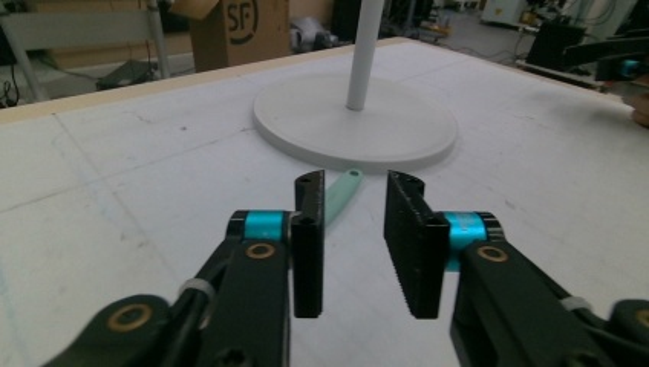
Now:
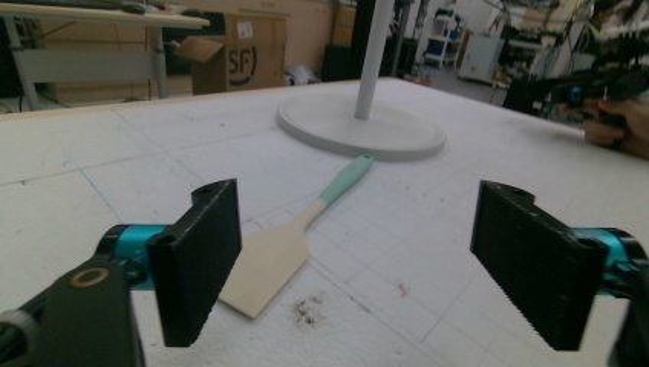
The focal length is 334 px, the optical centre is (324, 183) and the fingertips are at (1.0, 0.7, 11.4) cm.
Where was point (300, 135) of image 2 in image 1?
[275, 141]
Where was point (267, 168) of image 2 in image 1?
[225, 200]
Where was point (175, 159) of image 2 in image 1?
[111, 192]
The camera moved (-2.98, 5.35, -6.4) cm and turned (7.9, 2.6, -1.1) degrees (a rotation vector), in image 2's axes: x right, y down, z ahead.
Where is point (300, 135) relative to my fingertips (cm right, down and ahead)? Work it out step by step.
Match in image 1: (275, 141)
Lens distortion: small
Corrected for the turn = (275, 141) rotated by (-7.9, -2.6, 1.1) degrees = (260, 186)
Shift in y = 186 − 135 = 51 px
Pixels from centre = 186 − 183 = 3 px
Depth = (focal length × move down − pixels from centre × move ahead) ÷ shift = (334 × 5.35 − 3 × (-6.4)) ÷ 51 = (1786.9 − (-19.2)) ÷ 51 = 1806.1 ÷ 51 = 35.4 cm
Right of the camera = (x − centre x) × depth ÷ focal length = (300 − 324) × 35.4 ÷ 334 = -2.5 cm
Down from the camera = (y − centre y) × depth ÷ focal length = (135 − 183) × 35.4 ÷ 334 = -5.1 cm
Offset = (right, down, depth) − fingertips = (-2.5, -5.1, 35.4) − (1.0, 0.7, 11.4) = (-3.5, -5.8, 24.0) cm
Between the fingers? no
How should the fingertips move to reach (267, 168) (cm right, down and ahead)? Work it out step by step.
Match in image 1: (225, 200)
Lens distortion: small
Corrected for the turn = (225, 200) rotated by (-7.9, -2.6, 1.1) degrees = (206, 245)
Shift in y = 245 − 168 = 77 px
Pixels from centre = 245 − 183 = 62 px
Depth = (focal length × move down − pixels from centre × move ahead) ÷ shift = (334 × 5.35 − 62 × (-6.4)) ÷ 77 = (1786.9 − (-396.8)) ÷ 77 = 2183.7 ÷ 77 = 28.4 cm
Right of the camera = (x − centre x) × depth ÷ focal length = (267 − 324) × 28.4 ÷ 334 = -4.8 cm
Down from the camera = (y − centre y) × depth ÷ focal length = (168 − 183) × 28.4 ÷ 334 = -1.3 cm
Offset = (right, down, depth) − fingertips = (-4.8, -1.3, 28.4) − (1.0, 0.7, 11.4) = (-5.8, -2.0, 17.0) cm
Between the fingers? no
